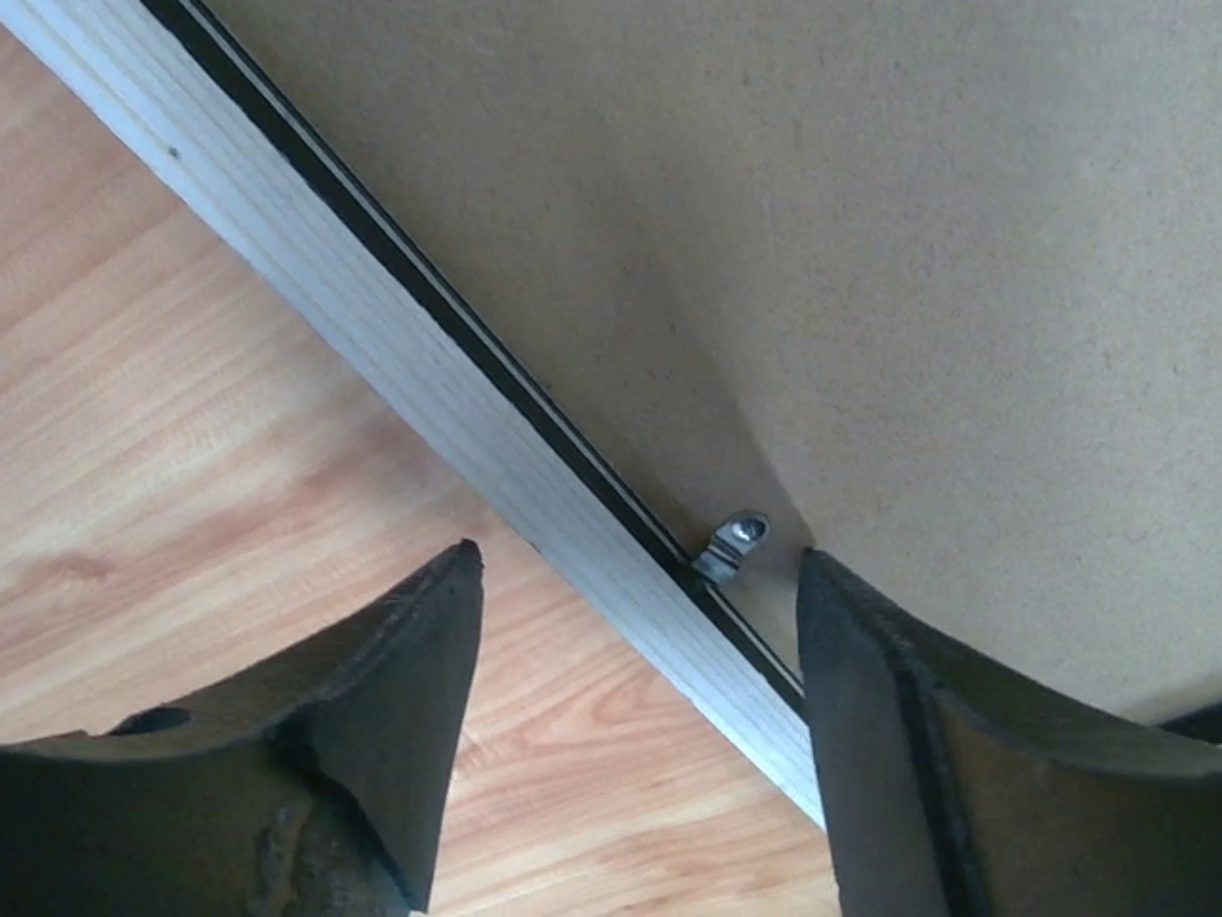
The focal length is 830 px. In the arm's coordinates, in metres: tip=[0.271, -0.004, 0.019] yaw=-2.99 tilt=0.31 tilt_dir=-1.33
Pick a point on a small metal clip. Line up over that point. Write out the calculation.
Small metal clip: pixel (739, 535)
Spot straight below the gripper: (637, 563)
Error right in the image ≈ 0.019 m
Error up in the image ≈ 0.004 m
Image right, in the arm's axes = (cos(yaw), sin(yaw)) = (cos(-2.99), sin(-2.99)) = (-0.989, -0.151)
Image up, in the arm's axes = (-sin(yaw), cos(yaw)) = (0.151, -0.989)
Move = error right × image right + error up × image up = 0.019 × (-0.989, -0.151) + 0.004 × (0.151, -0.989) = (-0.018, -0.007) m
New position = tip + move = (0.271, -0.004) + (-0.018, -0.007) = (0.253, -0.011) m
Distance to move = √((-0.018)² + (-0.007)²) = 0.019 m
Lined up already (within 0.02 m)? 0.019 < 0.02, so yes
